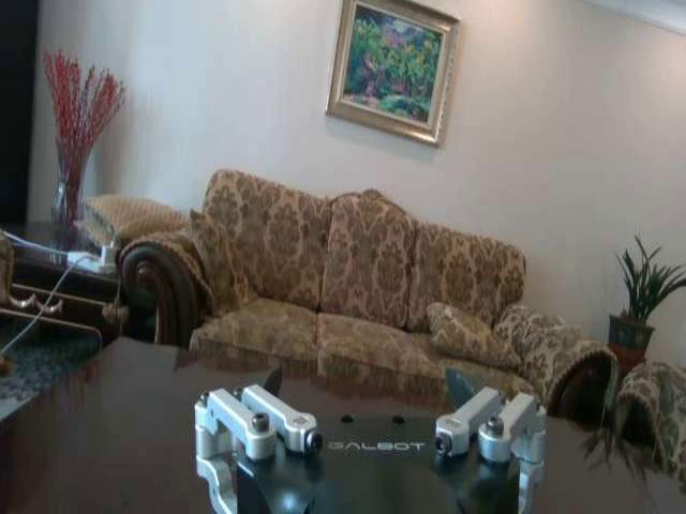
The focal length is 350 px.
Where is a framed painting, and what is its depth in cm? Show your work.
Position in the image: (392, 66)
Opposite edges: (334, 60), (451, 77)
Span in pixels = sqrt((451 - 334)**2 + (77 - 60)**2) = 118 px
True span ~ 78.7 cm
Distance from the camera = focal length * true span / span in pixels = 350 * 78.7 / 118 = 233.4 cm
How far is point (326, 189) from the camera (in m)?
2.353
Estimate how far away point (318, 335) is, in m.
1.635
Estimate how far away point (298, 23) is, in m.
2.254
